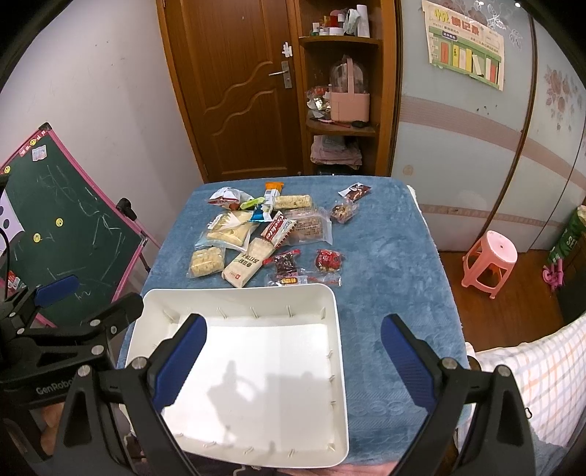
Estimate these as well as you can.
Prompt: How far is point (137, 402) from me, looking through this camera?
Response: around 4.7 centimetres

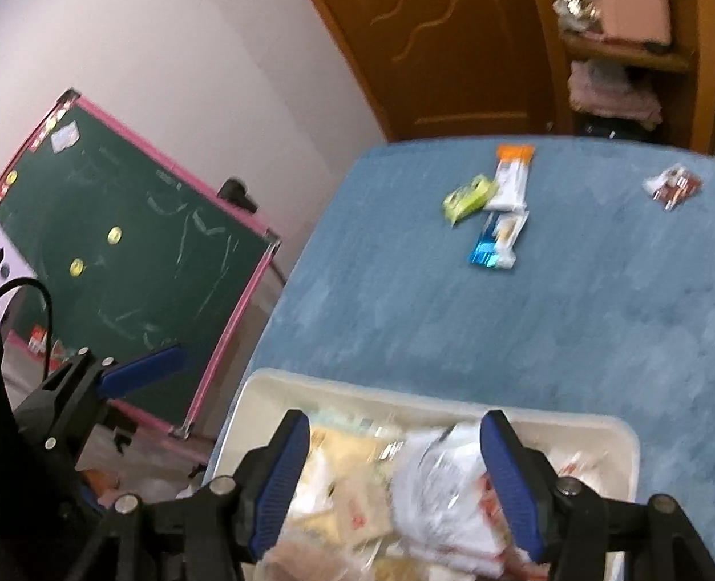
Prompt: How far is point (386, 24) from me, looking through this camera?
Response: around 114.5 centimetres

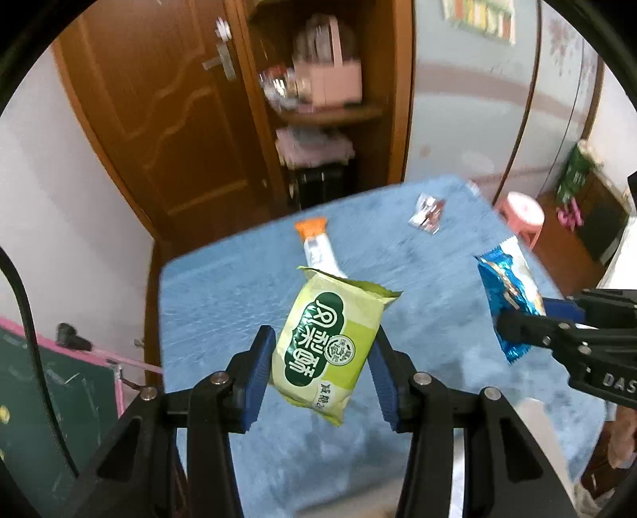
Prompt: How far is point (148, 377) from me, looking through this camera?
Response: around 87.6 centimetres

